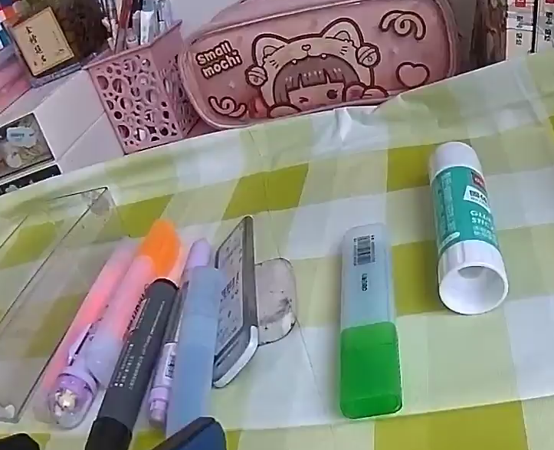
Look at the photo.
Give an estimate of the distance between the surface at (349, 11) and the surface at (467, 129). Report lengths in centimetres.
Roughly 13.1 cm in a straight line.
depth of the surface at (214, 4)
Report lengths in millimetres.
515 mm or so.
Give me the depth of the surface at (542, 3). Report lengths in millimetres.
Somewhere near 303 mm.
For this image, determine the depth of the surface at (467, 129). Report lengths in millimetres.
368 mm.
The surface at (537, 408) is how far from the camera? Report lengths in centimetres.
18.3 cm from the camera.
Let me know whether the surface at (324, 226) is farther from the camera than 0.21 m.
Yes.
